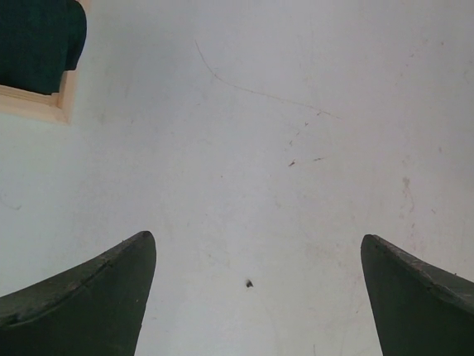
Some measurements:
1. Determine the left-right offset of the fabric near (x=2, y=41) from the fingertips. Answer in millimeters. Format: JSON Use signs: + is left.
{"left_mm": 139}
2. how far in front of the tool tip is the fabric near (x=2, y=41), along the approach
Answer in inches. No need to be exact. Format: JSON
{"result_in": 4}
